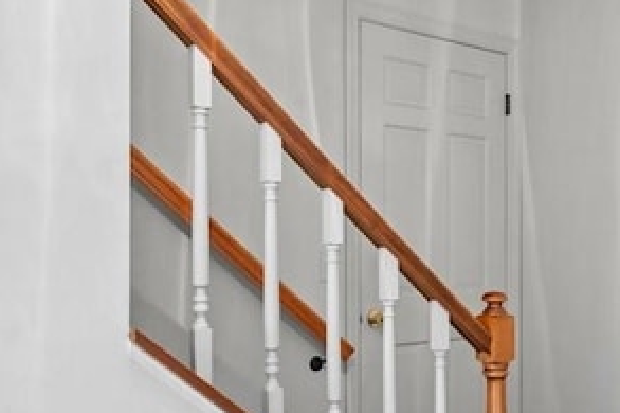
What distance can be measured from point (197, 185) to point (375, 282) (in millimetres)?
1363

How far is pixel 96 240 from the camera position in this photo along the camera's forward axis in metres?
1.42

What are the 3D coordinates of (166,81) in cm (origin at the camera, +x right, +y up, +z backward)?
(-42, 38, -246)

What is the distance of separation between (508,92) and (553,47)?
27 cm

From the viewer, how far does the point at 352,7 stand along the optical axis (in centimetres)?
284

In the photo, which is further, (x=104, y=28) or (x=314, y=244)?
(x=314, y=244)

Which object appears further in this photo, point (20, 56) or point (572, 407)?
point (572, 407)

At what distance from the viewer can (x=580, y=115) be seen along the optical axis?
2.92 metres

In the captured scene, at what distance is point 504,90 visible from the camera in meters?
3.20

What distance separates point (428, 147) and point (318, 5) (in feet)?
2.22

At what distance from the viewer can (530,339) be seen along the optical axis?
123 inches

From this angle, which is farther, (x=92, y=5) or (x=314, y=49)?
(x=314, y=49)

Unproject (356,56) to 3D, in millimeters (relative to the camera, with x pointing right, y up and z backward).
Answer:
(181, 550, -2836)

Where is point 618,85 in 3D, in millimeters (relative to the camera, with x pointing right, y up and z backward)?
(1173, 464, -2763)

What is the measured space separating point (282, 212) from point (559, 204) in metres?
1.17

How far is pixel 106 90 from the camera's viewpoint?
1442 mm

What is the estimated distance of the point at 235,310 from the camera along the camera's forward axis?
250 centimetres

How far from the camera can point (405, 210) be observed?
9.56 feet

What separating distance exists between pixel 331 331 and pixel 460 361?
1.48 metres

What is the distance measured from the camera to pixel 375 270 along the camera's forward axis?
2791 millimetres

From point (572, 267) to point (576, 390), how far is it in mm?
500
